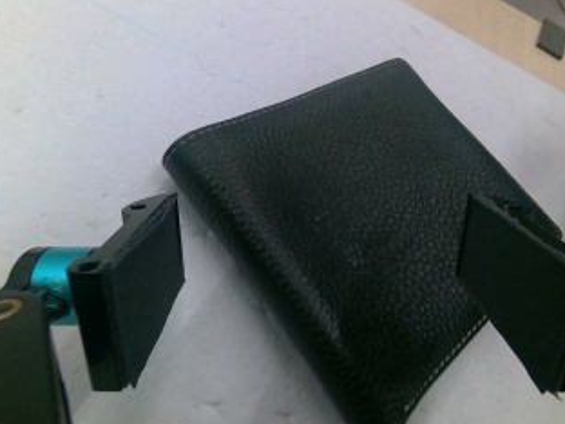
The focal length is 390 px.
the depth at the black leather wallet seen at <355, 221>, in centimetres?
Roughly 11.7 centimetres.
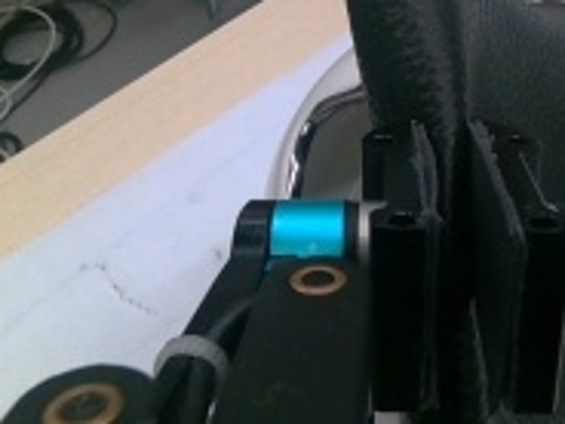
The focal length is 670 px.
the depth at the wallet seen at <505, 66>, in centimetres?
Roughly 13.5 centimetres.
